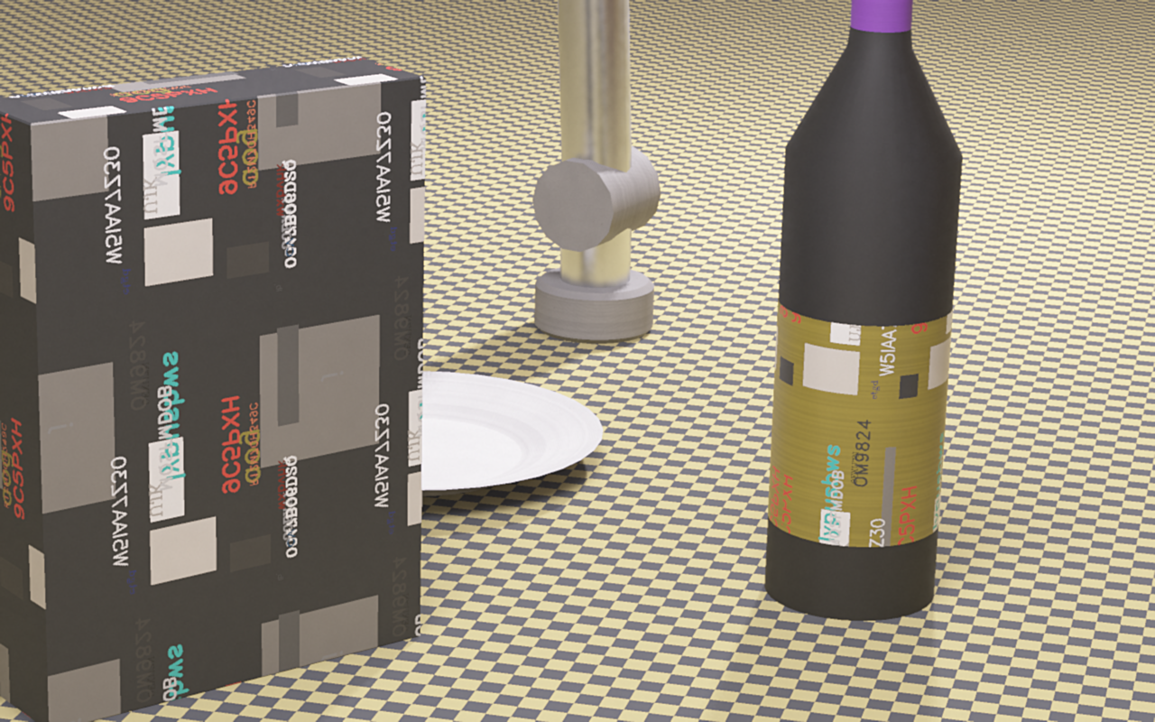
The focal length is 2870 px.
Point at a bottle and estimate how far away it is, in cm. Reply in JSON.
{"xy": [863, 333], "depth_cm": 140.4}
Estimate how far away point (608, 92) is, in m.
1.876
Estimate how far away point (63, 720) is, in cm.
129.7
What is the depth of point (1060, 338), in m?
1.947
